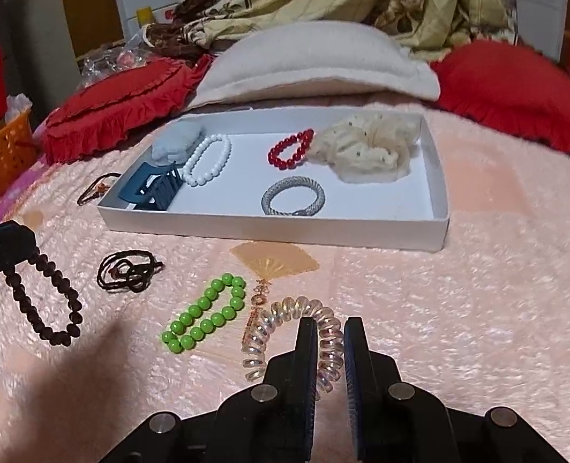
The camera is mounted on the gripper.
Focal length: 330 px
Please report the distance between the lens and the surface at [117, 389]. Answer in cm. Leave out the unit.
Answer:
19.3
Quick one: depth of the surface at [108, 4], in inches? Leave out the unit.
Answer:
40.7
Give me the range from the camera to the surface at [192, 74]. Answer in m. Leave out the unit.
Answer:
0.538
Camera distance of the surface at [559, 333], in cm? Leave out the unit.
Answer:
16.7
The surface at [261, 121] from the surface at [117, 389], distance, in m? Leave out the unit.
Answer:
0.362
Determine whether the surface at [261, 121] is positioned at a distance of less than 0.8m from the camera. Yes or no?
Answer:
yes
